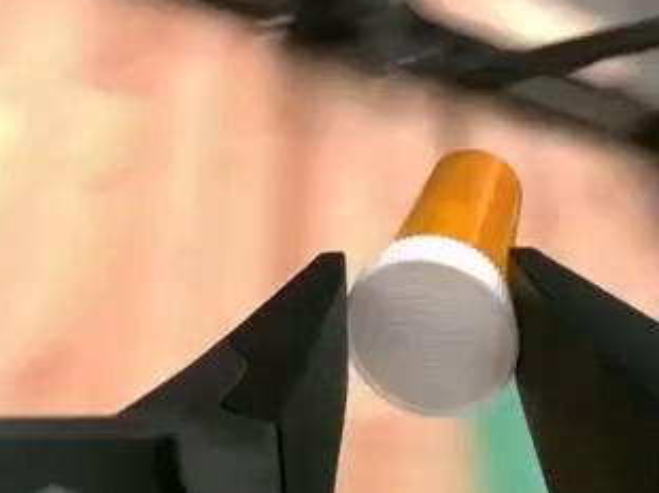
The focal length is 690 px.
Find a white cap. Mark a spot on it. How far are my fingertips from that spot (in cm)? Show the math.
Where the fingertips would meet: at (425, 282), depth ~ 11.0 cm
White cap: at (432, 315), depth ~ 9.6 cm
Ahead = object depth - fingertip depth = 9.6 - 11.0 = -1.4 cm
Right of the fingertips ~ 0.0 cm
Down from the fingertips ~ 0.2 cm
Straight-line distance = sqrt(ahead**2 + right**2 + down**2) = sqrt((-1.4)**2 + 0.0**2 + 0.2**2) = 1.4 cm
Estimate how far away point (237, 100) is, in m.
0.505
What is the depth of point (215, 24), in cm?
53.7
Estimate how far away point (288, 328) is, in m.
0.077
